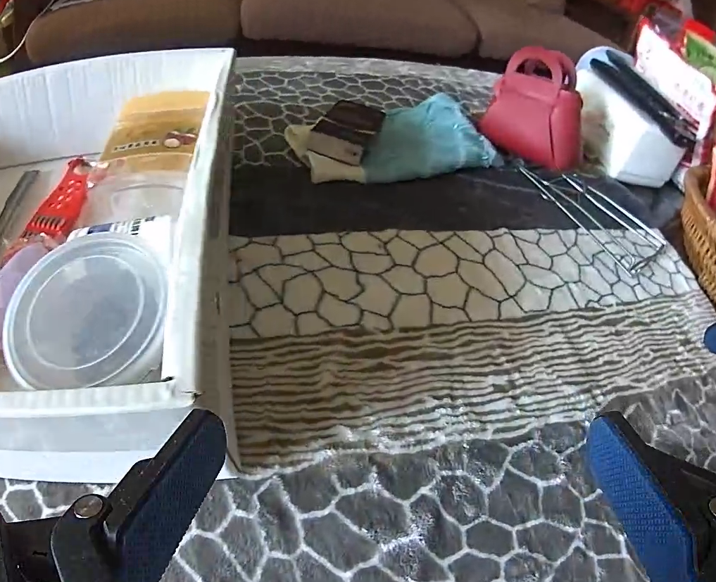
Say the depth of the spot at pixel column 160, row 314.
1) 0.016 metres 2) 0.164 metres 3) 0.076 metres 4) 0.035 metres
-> 2) 0.164 metres
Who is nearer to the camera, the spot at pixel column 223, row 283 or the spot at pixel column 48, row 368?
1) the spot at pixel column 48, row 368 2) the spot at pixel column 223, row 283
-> 1) the spot at pixel column 48, row 368
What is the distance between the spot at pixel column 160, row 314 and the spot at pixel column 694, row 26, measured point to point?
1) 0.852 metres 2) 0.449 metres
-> 1) 0.852 metres
